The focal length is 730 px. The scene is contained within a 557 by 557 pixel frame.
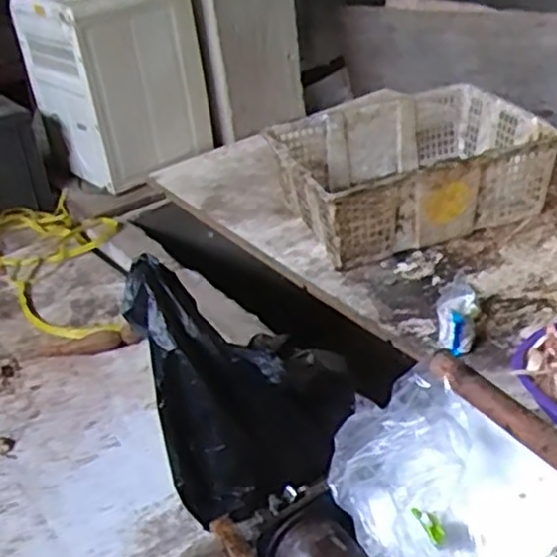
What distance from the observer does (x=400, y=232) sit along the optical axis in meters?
1.278

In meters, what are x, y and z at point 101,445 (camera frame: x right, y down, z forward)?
(-0.248, 0.234, 1.025)

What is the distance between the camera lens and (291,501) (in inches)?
22.86

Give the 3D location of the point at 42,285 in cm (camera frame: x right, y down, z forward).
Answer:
(-45.9, 1.3, 141.6)

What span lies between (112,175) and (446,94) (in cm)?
74.5

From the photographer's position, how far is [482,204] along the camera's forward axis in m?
1.302

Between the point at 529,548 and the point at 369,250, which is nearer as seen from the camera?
the point at 529,548

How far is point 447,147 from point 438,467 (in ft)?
3.789

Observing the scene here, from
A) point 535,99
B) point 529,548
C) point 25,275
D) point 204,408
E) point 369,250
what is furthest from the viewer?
point 535,99

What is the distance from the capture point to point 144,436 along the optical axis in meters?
1.033

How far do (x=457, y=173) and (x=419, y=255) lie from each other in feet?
0.522

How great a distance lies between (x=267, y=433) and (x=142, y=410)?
0.960 feet

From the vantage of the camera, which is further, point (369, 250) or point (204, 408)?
point (369, 250)

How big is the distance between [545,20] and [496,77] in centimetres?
17.1

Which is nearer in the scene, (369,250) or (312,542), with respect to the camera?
(312,542)

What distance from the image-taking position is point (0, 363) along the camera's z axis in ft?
3.964

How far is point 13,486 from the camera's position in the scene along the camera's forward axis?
3.200 feet

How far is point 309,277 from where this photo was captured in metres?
1.274

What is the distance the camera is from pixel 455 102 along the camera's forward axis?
1523mm

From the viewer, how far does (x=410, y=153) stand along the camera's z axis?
156.4 cm

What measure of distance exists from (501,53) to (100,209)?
39.85 inches

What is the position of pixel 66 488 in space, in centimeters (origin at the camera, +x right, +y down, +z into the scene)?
(-28.1, 27.8, 96.8)

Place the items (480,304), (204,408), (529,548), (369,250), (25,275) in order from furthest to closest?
1. (25,275)
2. (369,250)
3. (480,304)
4. (204,408)
5. (529,548)
